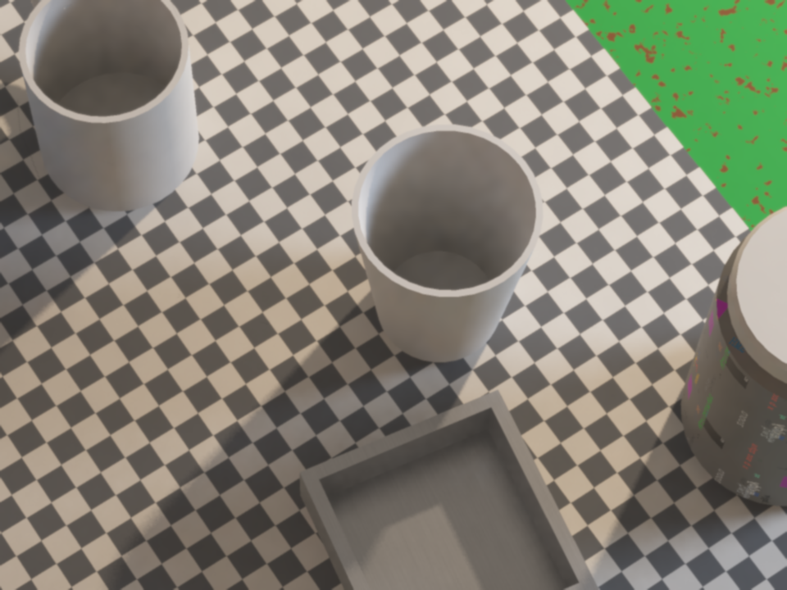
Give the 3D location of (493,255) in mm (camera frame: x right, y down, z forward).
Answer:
(46, -18, 1182)

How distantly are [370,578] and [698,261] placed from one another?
221 mm

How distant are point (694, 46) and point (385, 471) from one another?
271mm

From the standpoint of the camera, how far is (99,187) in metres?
1.191

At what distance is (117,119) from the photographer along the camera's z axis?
44.58 inches

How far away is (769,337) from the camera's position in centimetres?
103.5

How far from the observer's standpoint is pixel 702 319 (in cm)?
119.7

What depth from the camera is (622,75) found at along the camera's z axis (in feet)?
4.098

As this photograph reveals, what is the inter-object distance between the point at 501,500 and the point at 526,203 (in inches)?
5.41

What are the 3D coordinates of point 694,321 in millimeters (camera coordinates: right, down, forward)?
(141, 12, 1197)

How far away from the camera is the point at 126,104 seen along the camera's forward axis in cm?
123.3

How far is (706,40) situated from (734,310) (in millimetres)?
253

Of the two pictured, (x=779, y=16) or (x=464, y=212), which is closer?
(x=464, y=212)

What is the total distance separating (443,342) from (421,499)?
71 mm

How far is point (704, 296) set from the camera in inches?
47.32

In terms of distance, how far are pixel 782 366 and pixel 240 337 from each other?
0.277 m

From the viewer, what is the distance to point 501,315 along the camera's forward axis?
1.164m

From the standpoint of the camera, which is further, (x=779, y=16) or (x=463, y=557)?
(x=779, y=16)

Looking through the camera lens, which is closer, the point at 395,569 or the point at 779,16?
the point at 395,569

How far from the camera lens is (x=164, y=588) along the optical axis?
113.9 centimetres

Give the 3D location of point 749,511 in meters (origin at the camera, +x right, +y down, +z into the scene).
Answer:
(0.161, 0.098, 1.159)
